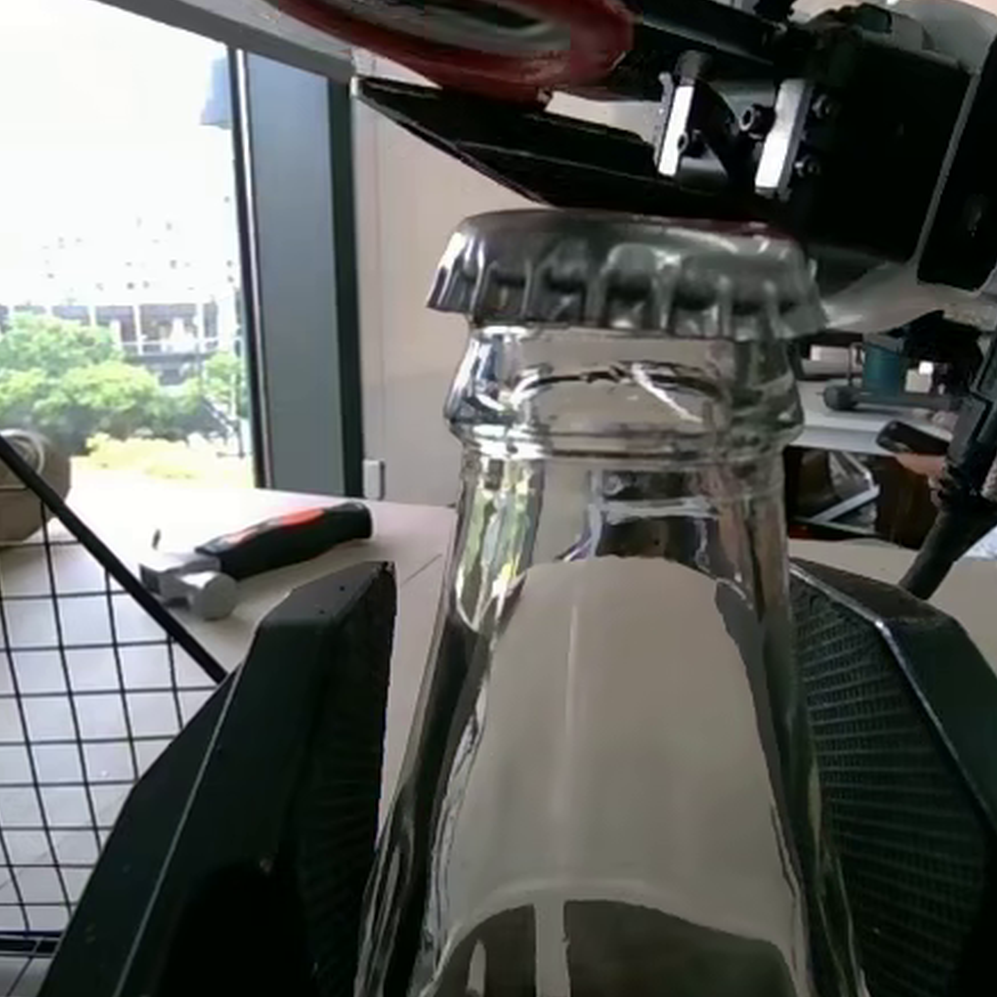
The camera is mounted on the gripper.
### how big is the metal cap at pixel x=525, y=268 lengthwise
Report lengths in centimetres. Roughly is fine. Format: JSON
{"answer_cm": 3}

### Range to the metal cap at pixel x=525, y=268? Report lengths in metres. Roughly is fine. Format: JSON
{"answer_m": 0.08}

